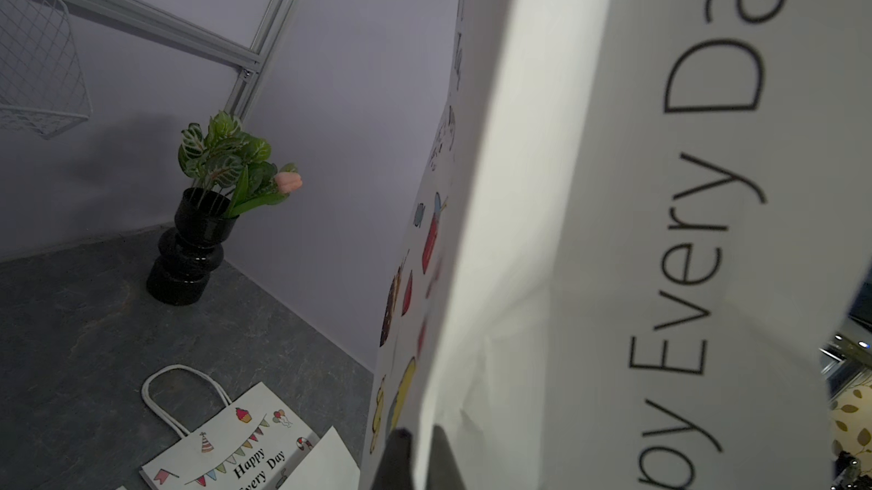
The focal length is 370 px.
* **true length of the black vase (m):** 0.20
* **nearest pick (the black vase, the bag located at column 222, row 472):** bag
